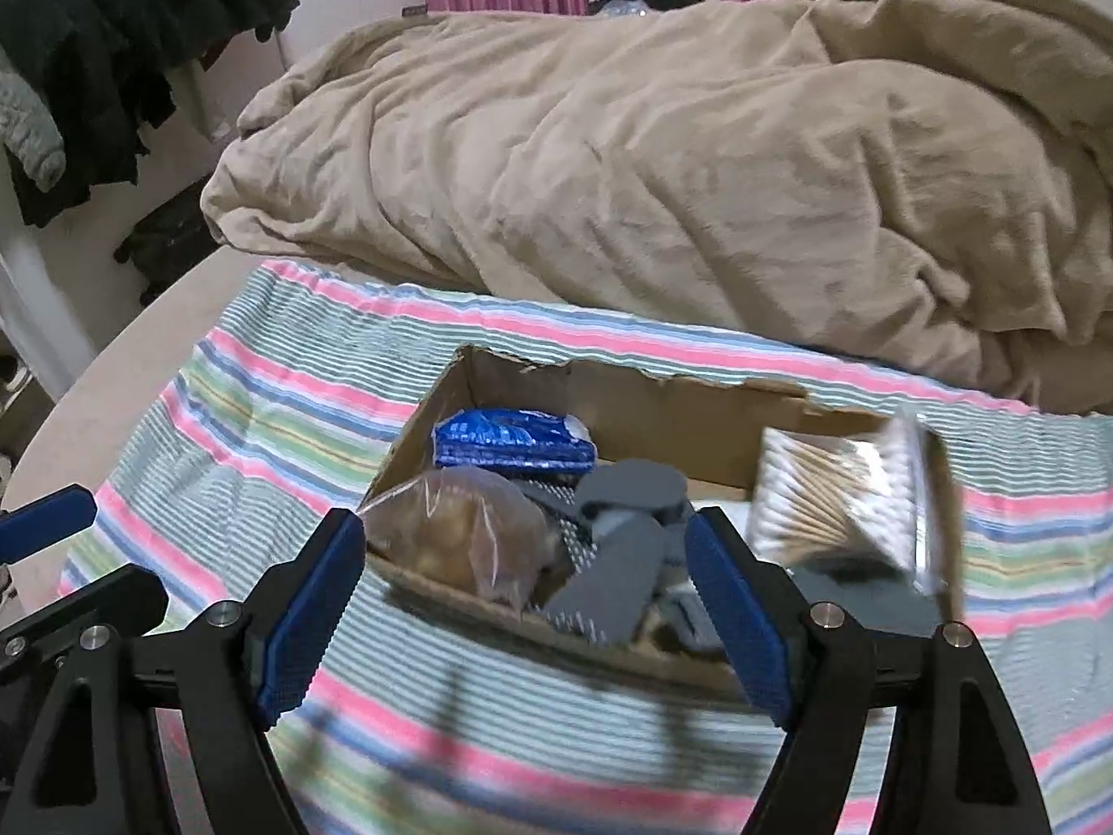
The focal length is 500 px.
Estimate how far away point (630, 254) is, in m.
0.34
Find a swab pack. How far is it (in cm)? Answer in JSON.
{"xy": [833, 496], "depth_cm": 17.0}
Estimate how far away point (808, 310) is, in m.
0.28
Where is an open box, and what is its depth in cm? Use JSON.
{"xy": [614, 399], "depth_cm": 24.9}
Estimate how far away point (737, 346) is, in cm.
30.5
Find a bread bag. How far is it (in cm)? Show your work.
Pixel: (468, 529)
Endpoints: (440, 583), (487, 470)
Span in pixels = sqrt((487 - 440)^2 + (583 - 470)^2) = 122 px
Physical span: about 4.8 cm
Distance = focal length * physical span / span in pixels = 500 * 4.8 / 122 = 19.7 cm
